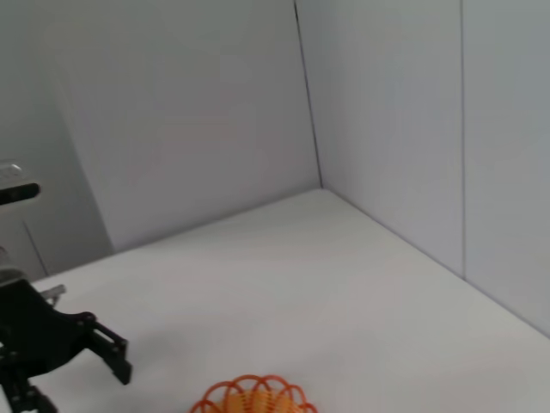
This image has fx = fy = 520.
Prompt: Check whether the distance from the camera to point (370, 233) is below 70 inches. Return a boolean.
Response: true

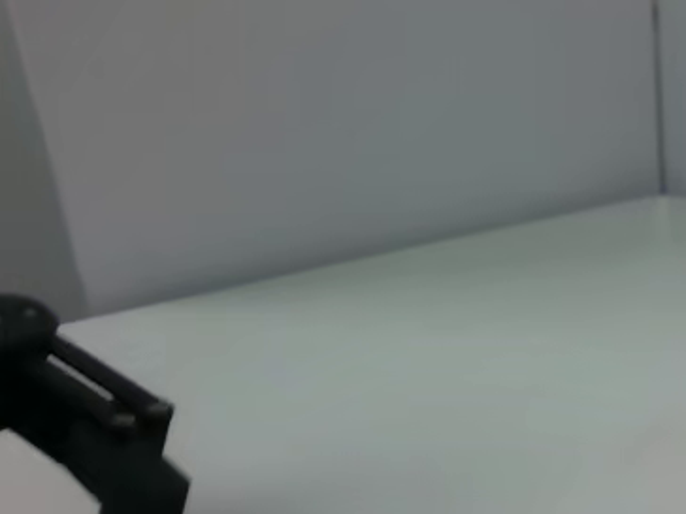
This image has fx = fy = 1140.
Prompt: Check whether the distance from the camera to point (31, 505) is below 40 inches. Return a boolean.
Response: true

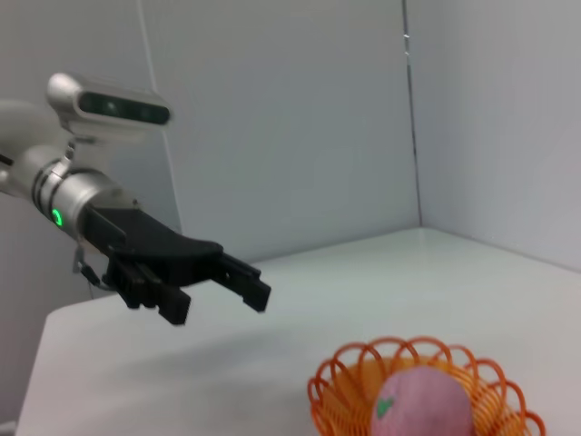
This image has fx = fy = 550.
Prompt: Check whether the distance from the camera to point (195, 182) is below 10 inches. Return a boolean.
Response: false

